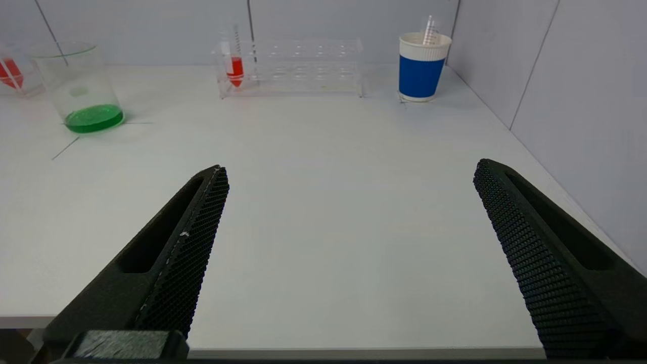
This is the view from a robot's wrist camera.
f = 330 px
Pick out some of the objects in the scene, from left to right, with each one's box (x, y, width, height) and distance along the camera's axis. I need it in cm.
clear plastic cup: [30, 41, 94, 92], 41.1 cm
clear test tube rack: [214, 39, 150, 60], 56.2 cm
plastic test tube: [221, 24, 23, 63], 52.0 cm
blue paper cup: [399, 32, 52, 70], 48.9 cm
plastic test tube: [422, 15, 18, 30], 51.6 cm

